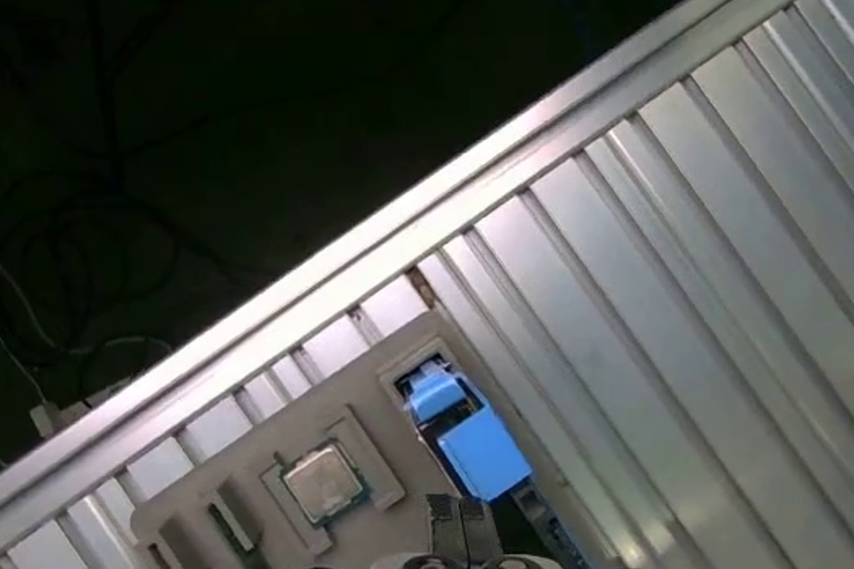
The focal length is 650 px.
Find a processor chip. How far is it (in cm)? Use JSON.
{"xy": [322, 482], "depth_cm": 34.0}
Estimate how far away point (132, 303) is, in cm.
118.5
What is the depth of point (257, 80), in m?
1.20
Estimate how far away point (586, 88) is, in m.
0.38
